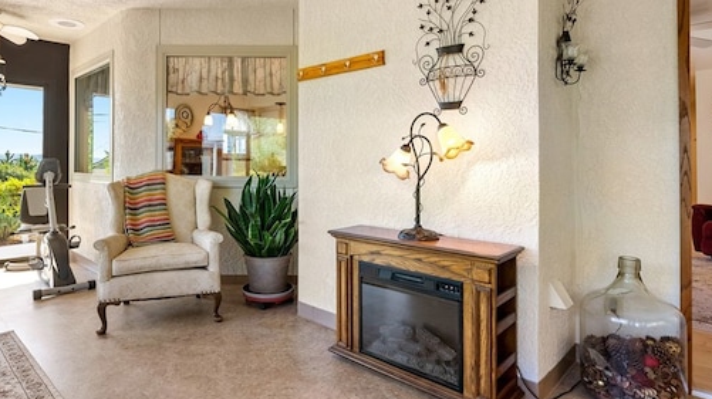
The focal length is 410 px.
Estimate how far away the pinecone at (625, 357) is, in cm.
195.8
